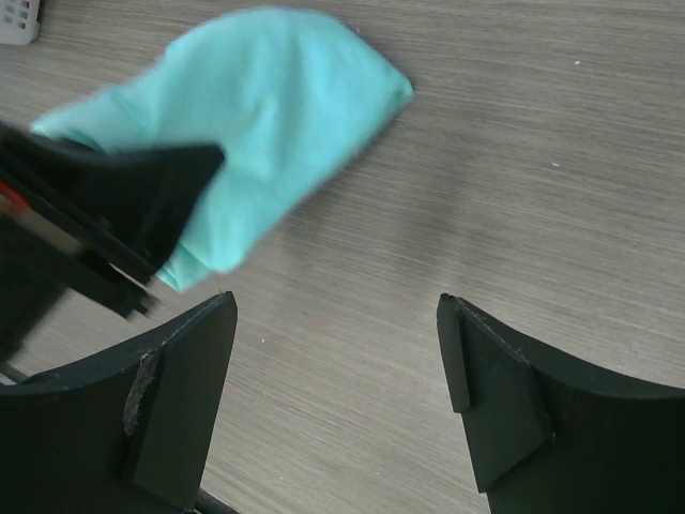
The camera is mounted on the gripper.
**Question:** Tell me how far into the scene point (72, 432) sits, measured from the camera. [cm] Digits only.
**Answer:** 6.2

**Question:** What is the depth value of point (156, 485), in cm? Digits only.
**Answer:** 9.0

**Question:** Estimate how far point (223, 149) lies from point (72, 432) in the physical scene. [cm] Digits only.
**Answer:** 20.0

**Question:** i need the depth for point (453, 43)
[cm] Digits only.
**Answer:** 29.0

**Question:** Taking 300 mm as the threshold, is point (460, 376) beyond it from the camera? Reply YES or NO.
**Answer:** NO.

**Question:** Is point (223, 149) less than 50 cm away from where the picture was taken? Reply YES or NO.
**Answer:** YES.

